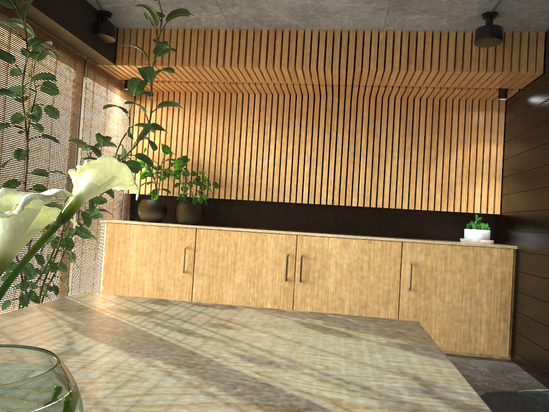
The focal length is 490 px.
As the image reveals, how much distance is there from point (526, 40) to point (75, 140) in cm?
474

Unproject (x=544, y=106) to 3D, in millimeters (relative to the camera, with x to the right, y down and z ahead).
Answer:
(2728, -999, 4953)

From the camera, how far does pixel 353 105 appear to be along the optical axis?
6.39 metres

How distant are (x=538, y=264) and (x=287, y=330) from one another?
12.5ft

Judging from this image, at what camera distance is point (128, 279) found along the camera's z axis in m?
6.06

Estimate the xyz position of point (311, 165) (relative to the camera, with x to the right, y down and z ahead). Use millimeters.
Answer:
(486, -533, 6433)

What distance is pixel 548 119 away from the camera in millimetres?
4856

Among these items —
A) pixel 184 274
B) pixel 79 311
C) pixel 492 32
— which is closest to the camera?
pixel 79 311

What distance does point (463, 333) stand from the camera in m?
5.53

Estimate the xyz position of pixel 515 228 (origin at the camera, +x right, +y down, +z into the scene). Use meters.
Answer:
(2.74, 0.25, 5.57)

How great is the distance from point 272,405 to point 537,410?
102cm

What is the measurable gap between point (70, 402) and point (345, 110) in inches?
246

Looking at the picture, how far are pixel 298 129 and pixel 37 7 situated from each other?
335 centimetres

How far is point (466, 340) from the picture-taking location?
553 cm

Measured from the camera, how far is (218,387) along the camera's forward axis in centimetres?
134

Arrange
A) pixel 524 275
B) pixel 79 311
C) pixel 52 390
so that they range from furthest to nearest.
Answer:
pixel 524 275, pixel 79 311, pixel 52 390

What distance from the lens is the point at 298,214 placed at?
663 cm

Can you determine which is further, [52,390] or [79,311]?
[79,311]

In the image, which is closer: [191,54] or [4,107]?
[4,107]

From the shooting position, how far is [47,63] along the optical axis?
4762 millimetres

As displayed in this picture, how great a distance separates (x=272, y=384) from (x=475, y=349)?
484 centimetres

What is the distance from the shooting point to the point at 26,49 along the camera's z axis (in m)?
3.35

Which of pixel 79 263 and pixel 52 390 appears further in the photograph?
pixel 79 263
